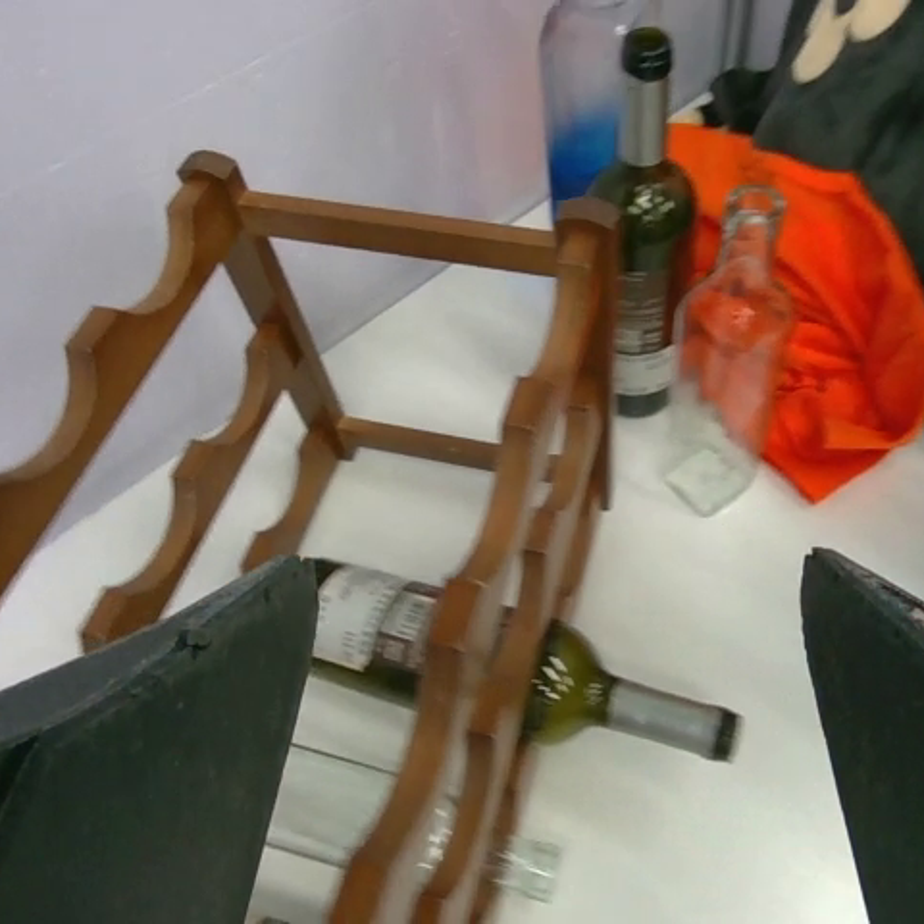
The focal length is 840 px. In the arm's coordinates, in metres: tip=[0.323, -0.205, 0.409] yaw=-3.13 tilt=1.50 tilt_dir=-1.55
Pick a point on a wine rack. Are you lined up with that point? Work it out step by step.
Wine rack: at (226, 216)
Where the gripper would land if lowered straight down: (610, 896)
Error right in the image ≈ -0.189 m
Error up in the image ≈ 0.293 m
Image right, in the arm's axes = (cos(yaw), sin(yaw)) = (cos(-3.13), sin(-3.13)) = (-1.000, -0.012)
Image up, in the arm's axes = (-sin(yaw), cos(yaw)) = (0.012, -1.000)
Move = error right × image right + error up × image up = -0.189 × (-1.000, -0.012) + 0.293 × (0.012, -1.000) = (0.193, -0.291) m
New position = tip + move = (0.323, -0.205) + (0.193, -0.291) = (0.516, -0.496) m
Length of the move = √(0.193² + (-0.291)²) = 0.349 m
Lined up (within 0.02 m)? 0.349 ≥ 0.02, so no
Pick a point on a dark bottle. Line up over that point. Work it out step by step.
Dark bottle: at (645, 183)
Where the gripper would land if lowered straight down: (610, 896)
Error right in the image ≈ 0.038 m
Error up in the image ≈ 0.351 m
Image right, in the arm's axes = (cos(yaw), sin(yaw)) = (cos(-3.13), sin(-3.13)) = (-1.000, -0.012)
Image up, in the arm's axes = (-sin(yaw), cos(yaw)) = (0.012, -1.000)
Move = error right × image right + error up × image up = 0.038 × (-1.000, -0.012) + 0.351 × (0.012, -1.000) = (-0.034, -0.351) m
New position = tip + move = (0.323, -0.205) + (-0.034, -0.351) = (0.289, -0.556) m
Length of the move = √((-0.034)² + (-0.351)²) = 0.353 m
Already lined up (within 0.02 m)? 0.353 ≥ 0.02, so no
